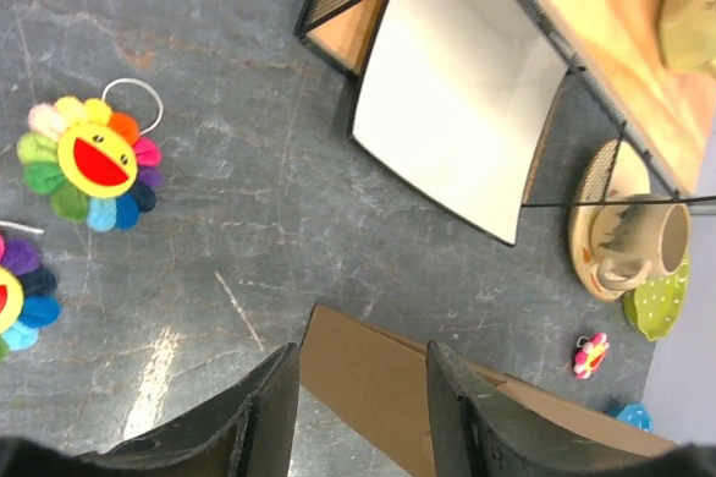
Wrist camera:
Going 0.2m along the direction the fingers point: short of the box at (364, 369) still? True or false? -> False
